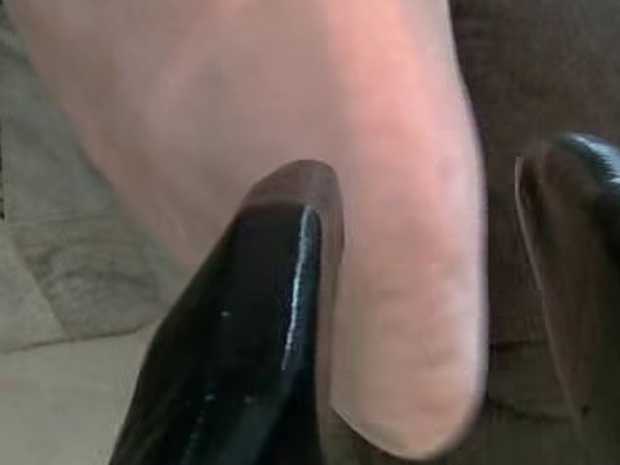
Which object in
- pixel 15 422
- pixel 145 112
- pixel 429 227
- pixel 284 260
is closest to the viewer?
pixel 284 260

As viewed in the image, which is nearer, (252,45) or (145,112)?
(252,45)

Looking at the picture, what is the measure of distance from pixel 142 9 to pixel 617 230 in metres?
0.168

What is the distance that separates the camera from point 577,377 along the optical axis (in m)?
0.082

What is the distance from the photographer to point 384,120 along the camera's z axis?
157 millimetres

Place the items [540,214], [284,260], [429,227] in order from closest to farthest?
[284,260] → [540,214] → [429,227]

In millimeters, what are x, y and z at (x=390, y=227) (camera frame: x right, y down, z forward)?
(20, -1, 165)

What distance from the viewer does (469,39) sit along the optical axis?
0.922 feet

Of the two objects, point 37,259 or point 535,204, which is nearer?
point 535,204

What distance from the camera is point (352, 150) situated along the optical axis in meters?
0.162

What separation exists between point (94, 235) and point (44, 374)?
0.519 ft

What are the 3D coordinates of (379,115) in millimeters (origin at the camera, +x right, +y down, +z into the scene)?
(16, -27, 157)

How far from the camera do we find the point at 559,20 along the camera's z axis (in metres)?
0.270

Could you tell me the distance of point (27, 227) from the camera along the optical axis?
768 mm

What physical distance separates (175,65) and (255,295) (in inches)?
5.81

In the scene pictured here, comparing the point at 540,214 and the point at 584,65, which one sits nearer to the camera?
the point at 540,214

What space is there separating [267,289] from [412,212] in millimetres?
101

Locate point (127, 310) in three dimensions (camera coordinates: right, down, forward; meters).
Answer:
(-0.199, 0.084, 0.760)

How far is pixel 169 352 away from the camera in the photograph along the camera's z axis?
0.065 m

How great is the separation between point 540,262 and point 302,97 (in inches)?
3.53

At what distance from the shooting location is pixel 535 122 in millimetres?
267

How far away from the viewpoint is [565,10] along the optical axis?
0.270 m

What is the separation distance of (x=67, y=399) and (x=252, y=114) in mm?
612
